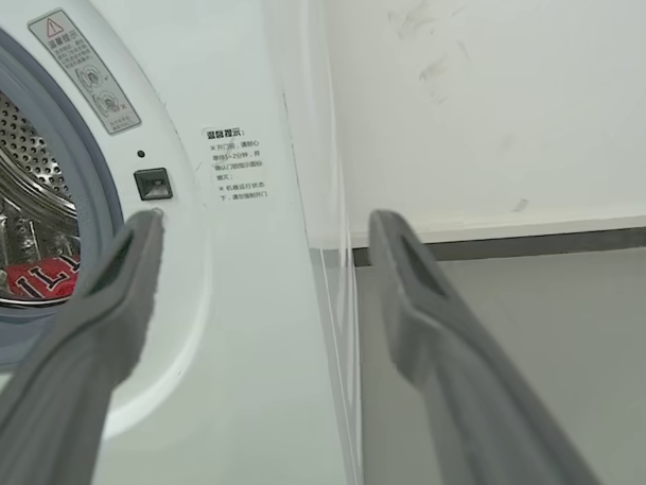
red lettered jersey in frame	Yes
